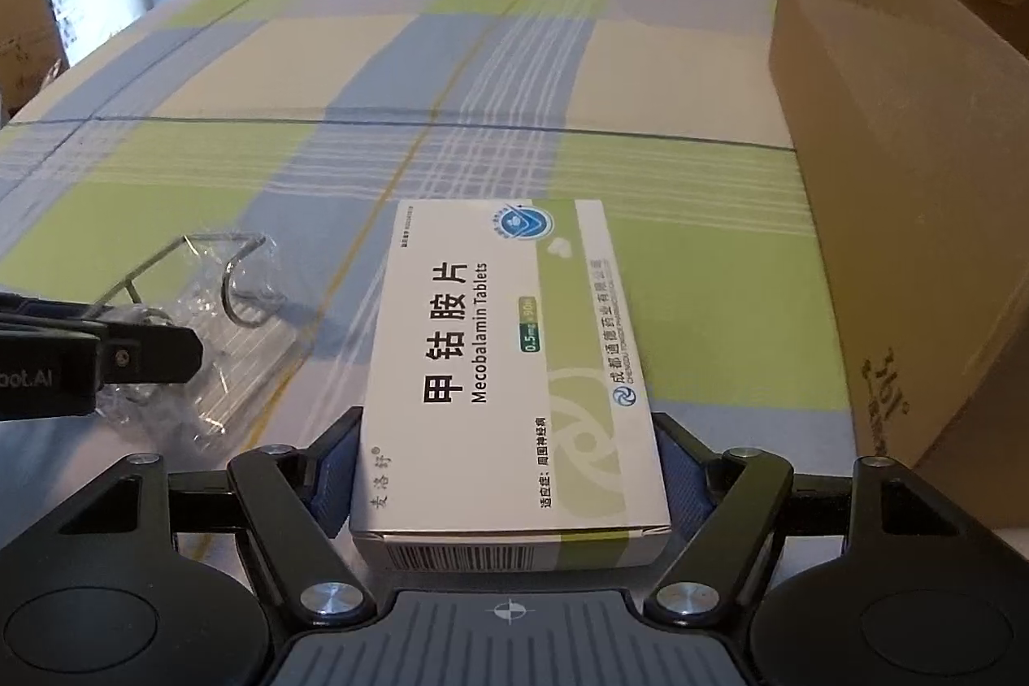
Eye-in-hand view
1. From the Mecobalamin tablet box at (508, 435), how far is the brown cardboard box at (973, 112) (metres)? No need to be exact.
Best guess: 0.13 metres.
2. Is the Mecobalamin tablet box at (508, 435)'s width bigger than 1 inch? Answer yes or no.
Yes
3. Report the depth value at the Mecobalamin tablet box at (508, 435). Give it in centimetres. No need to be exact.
That's 12 centimetres.
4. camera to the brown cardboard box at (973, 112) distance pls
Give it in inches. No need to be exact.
It's about 4 inches away.
